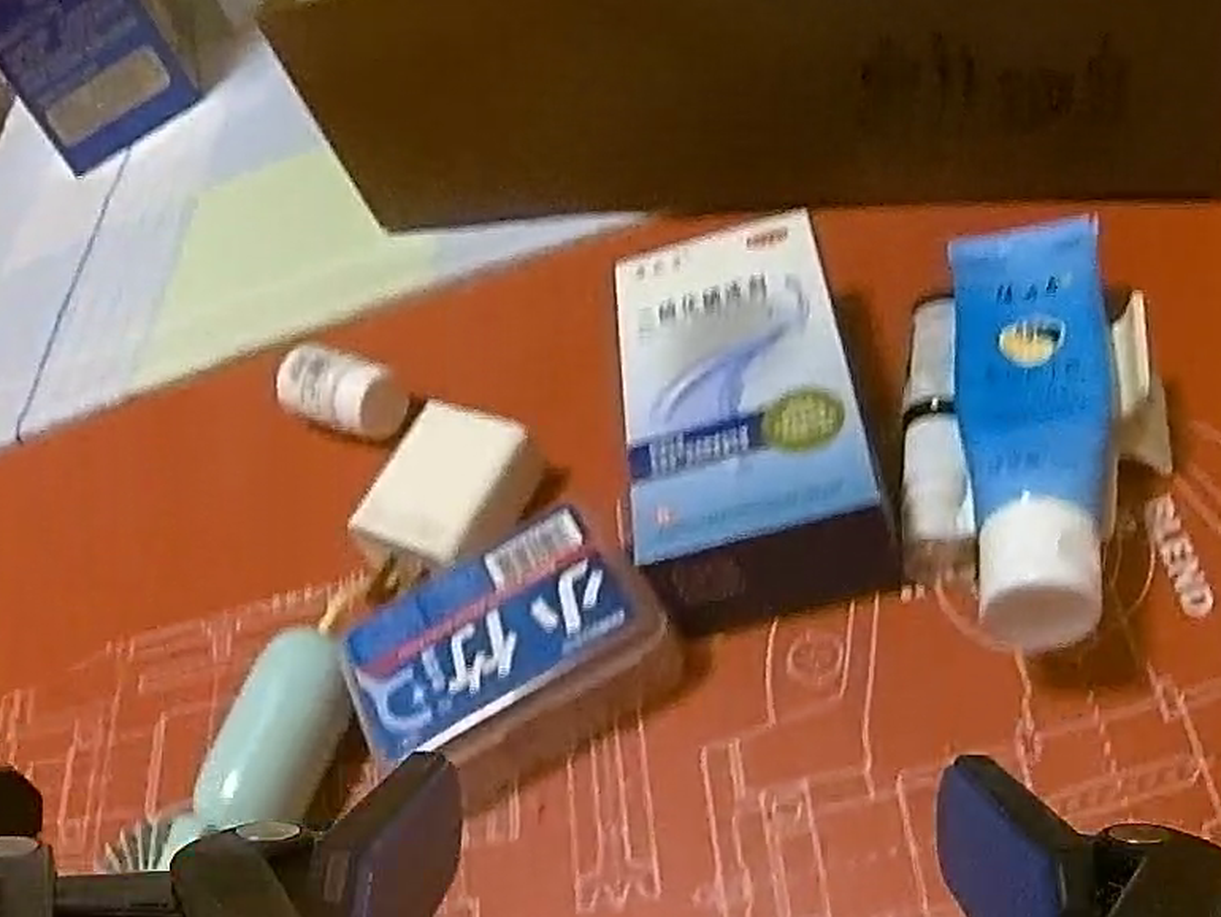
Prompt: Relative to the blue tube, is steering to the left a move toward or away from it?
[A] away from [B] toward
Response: [A] away from

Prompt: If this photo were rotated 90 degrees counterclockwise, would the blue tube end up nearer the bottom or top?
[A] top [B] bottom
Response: [A] top

